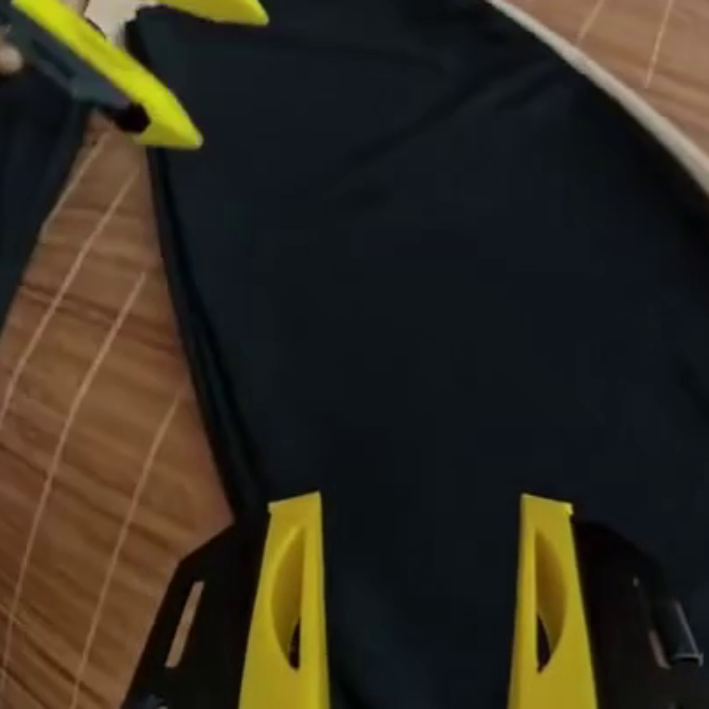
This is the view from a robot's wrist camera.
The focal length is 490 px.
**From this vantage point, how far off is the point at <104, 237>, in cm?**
around 34.0 centimeters

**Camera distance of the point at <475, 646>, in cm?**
around 18.3 centimeters

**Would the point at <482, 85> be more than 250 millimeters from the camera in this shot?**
yes

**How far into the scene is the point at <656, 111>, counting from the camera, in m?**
around 0.303 meters

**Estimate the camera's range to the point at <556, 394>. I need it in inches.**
around 8.7 inches

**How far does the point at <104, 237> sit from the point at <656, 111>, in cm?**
around 38.8 centimeters

